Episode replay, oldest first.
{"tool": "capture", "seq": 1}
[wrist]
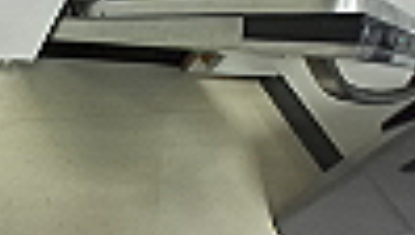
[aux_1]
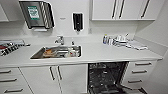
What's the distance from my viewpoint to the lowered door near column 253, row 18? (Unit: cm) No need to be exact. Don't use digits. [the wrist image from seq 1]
Fifty centimetres
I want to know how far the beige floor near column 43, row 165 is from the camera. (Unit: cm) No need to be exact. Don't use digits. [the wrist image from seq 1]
Eighty-three centimetres
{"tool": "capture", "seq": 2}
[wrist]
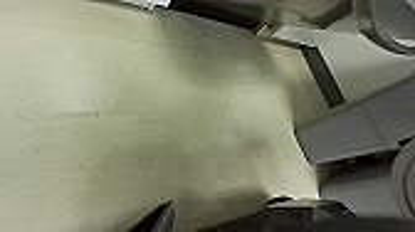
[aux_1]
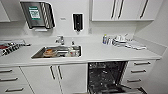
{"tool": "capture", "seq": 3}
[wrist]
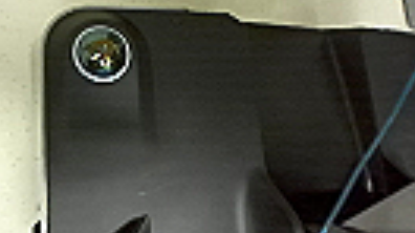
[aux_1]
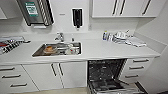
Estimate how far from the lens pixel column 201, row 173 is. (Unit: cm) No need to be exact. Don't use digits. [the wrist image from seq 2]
Seventy-five centimetres
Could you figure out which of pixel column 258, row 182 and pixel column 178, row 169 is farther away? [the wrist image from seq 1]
Pixel column 258, row 182
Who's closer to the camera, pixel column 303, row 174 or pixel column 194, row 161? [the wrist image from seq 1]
Pixel column 194, row 161
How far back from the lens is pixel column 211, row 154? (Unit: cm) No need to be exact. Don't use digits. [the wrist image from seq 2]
Eighty-one centimetres
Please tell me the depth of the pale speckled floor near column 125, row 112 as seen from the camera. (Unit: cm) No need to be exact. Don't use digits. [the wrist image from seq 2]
Seventy centimetres
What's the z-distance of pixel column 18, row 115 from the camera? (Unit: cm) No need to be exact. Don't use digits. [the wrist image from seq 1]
Eighty-seven centimetres
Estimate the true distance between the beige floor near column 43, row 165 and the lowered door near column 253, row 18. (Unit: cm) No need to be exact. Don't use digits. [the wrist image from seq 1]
Fifty-nine centimetres
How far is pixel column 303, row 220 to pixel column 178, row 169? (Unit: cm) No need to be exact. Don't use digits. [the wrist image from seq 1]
Forty centimetres
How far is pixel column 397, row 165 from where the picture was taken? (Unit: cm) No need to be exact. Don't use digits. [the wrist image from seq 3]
Forty-one centimetres
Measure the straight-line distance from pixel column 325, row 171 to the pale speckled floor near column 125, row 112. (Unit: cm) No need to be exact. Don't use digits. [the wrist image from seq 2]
One hundred three centimetres
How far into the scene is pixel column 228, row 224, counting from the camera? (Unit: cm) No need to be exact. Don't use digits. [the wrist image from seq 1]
One hundred nine centimetres
